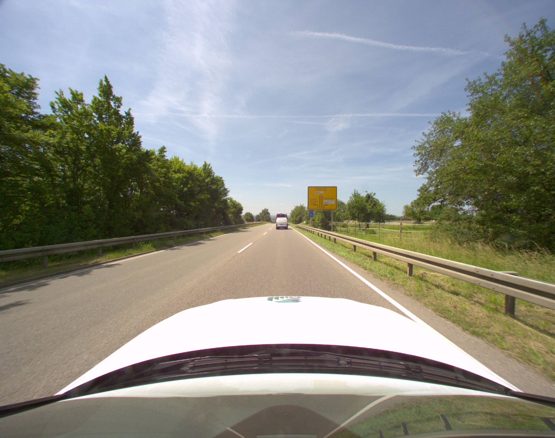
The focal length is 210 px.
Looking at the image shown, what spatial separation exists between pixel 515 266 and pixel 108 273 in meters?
10.7

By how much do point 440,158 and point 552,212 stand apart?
4650mm

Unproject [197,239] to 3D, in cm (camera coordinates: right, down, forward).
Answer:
(-647, 166, 1609)

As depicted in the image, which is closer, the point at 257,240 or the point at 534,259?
the point at 534,259

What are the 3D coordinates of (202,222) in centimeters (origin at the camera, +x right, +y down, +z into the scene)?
(-931, 62, 2462)

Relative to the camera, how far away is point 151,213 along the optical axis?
648 inches

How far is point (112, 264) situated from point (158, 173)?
31.1ft

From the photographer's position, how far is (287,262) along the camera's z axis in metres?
7.30

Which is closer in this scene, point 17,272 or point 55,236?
point 17,272

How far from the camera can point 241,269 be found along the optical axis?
21.2 ft

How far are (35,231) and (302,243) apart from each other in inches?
496

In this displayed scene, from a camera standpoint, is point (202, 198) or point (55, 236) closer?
point (55, 236)

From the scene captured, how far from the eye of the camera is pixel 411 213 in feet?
171

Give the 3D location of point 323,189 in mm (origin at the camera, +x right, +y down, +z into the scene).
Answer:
(5368, -3646, 26786)

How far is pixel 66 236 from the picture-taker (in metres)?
10.3

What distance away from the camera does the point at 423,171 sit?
844 cm

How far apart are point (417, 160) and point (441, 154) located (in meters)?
0.80

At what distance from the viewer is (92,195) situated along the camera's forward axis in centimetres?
1233

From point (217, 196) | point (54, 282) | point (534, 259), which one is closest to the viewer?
point (534, 259)

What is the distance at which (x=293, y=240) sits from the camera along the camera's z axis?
15.0 metres

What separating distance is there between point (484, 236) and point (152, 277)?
16.0m

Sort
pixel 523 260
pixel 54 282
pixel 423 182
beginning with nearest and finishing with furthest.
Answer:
pixel 523 260, pixel 54 282, pixel 423 182

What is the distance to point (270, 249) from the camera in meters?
10.9
